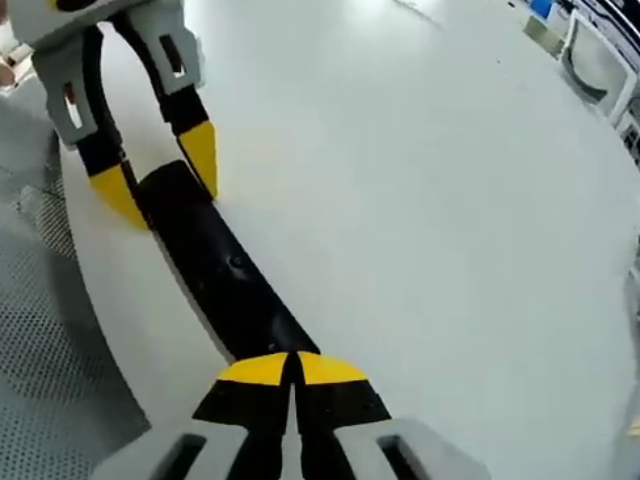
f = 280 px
Let me know whether the spot at (x=240, y=116) is farther from the camera than 0.3 metres.
no
Tell me which of the spot at (x=517, y=113) and the spot at (x=260, y=374) sits nearer to the lens.
spot at (x=260, y=374)
More than 0.1 metres between the camera and the spot at (x=316, y=84)?
yes
Between the spot at (x=379, y=377) and the spot at (x=207, y=26), which is at greater depth?
spot at (x=207, y=26)
